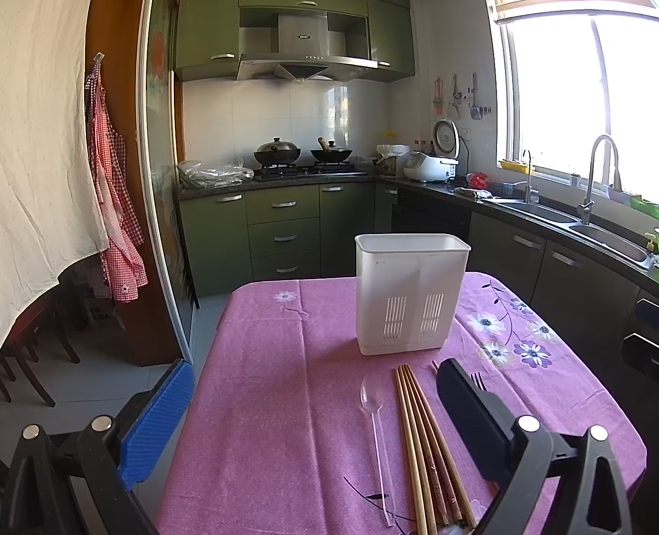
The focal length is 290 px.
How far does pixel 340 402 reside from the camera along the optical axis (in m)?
0.321

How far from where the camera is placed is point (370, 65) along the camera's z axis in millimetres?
1657

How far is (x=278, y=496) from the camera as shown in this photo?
20.5 cm

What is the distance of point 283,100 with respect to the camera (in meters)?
2.012

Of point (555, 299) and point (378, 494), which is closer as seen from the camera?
point (378, 494)

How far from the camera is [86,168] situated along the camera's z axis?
772 millimetres

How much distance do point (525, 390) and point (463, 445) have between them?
0.449 feet

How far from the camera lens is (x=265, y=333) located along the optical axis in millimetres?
447

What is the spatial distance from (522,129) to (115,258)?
7.391ft

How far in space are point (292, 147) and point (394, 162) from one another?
677mm

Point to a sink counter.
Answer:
(603, 226)

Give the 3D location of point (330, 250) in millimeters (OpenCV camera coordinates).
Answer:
(10, -115, 2027)

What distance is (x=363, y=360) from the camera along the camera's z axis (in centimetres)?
39.2

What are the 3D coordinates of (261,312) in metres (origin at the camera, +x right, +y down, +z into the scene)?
(-0.121, 0.079, 0.507)

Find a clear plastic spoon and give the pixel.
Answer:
(377, 445)

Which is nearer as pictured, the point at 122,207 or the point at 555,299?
the point at 555,299

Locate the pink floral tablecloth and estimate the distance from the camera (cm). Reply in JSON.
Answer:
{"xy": [270, 421], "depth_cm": 29.2}

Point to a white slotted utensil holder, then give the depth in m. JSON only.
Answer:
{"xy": [410, 293], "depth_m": 0.357}

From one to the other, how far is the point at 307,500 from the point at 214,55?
2094mm

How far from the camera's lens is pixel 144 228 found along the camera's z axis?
1.027 metres

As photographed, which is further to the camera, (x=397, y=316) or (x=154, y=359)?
(x=154, y=359)
